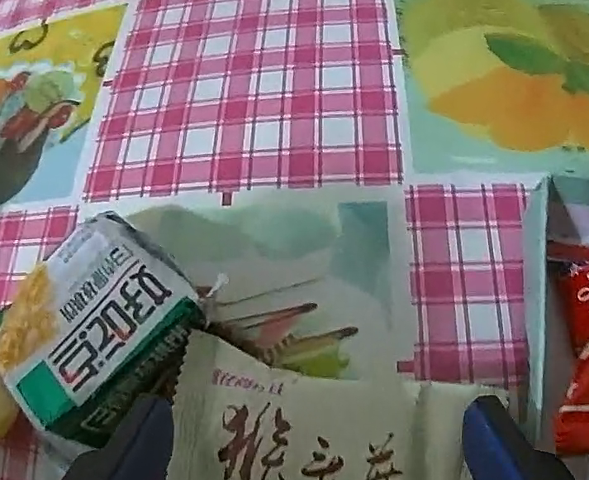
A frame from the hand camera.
Which one's further back, point 462,396 or point 188,257? Answer in JSON.
Answer: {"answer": "point 188,257"}
i need the depth for point 208,228
Use metres. Answer in JSON.
Answer: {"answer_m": 0.176}
the depth at point 90,309? Use metres. Answer in JSON.
Answer: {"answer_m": 0.140}
Depth to point 59,110, please. Use metres. Answer in JSON.
Answer: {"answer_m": 0.215}
What's the camera's distance to point 166,262? Use metres. Answer in JSON.
Answer: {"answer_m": 0.146}
From the viewpoint of this shot, is point 497,237 under 0.3m away? Answer in JSON.
Answer: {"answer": true}
Could you tell me how far apart point 497,237 and point 208,228 really are? Use metres. Answer in JSON.
Answer: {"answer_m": 0.098}
